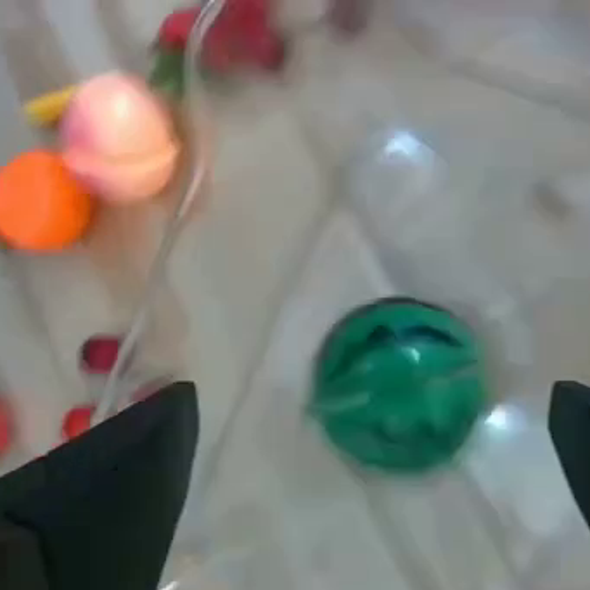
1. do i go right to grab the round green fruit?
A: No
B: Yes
B
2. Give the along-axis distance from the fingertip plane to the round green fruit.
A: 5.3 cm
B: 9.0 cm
B
